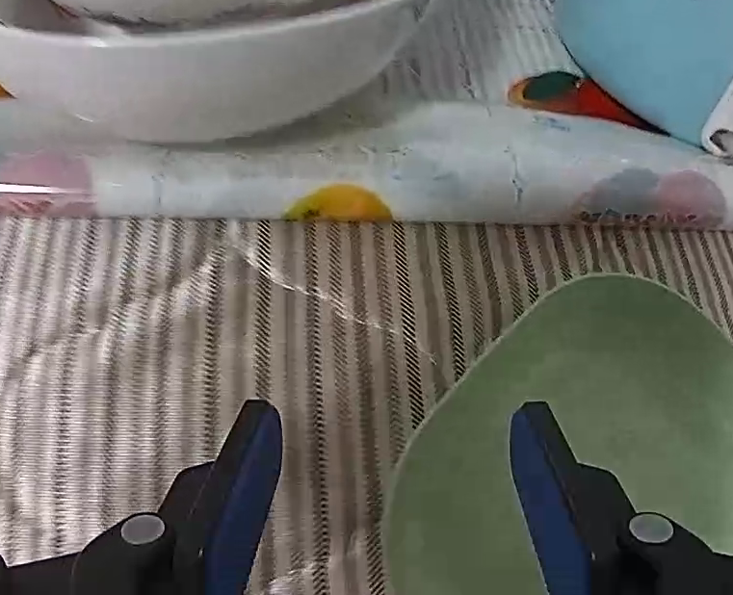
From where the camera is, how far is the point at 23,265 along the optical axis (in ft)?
0.61

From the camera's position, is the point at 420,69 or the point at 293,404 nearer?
the point at 293,404

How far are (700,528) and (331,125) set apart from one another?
201 mm

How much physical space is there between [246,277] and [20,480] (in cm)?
10.2

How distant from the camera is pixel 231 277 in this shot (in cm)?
19.6

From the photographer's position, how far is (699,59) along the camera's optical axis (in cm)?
21.3

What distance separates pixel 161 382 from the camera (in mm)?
177

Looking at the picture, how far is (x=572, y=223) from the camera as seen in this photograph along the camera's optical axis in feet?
0.71

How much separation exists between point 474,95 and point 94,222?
0.17 metres

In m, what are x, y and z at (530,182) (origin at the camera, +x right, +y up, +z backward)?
(0.059, 0.041, -0.204)

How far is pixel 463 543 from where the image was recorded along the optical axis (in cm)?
16.7

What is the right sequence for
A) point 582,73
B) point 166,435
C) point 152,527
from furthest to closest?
point 582,73
point 166,435
point 152,527

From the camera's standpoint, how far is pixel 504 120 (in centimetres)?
22.6

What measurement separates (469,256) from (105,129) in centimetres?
13.5

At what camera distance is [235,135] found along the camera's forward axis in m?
0.18

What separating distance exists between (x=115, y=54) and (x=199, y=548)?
11.9 cm

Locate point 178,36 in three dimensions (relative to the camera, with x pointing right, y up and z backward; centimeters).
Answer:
(-4.7, 6.4, -13.1)

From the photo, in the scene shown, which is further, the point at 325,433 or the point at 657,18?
the point at 657,18

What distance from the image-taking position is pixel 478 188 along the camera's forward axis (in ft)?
0.66

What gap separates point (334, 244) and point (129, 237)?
7.3 cm

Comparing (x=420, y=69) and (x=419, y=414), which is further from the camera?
(x=420, y=69)

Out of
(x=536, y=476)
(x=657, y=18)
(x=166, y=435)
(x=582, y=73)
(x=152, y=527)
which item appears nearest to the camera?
(x=152, y=527)

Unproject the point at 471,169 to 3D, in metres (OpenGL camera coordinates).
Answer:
(0.037, 0.044, -0.202)
